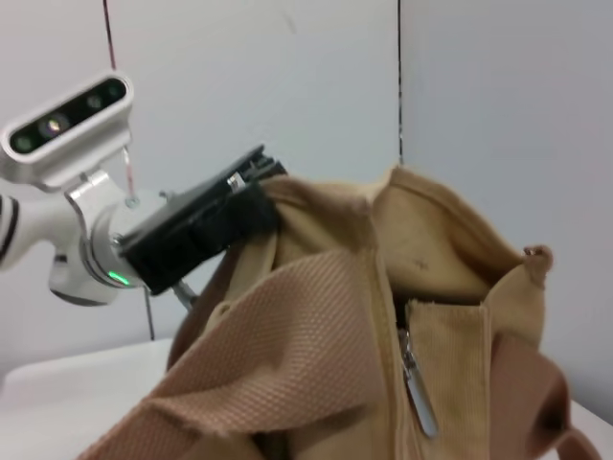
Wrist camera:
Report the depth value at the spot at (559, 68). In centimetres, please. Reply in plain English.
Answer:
Looks like 63.0 centimetres.
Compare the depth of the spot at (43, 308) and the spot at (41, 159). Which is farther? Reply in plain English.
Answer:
The spot at (43, 308) is the more distant one.
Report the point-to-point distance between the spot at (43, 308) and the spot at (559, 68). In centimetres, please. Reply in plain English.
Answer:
Roughly 69.9 centimetres in a straight line.
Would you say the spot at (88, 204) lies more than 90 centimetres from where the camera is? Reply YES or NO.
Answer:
NO.
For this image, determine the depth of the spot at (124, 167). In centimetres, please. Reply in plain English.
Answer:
Estimated at 78.5 centimetres.
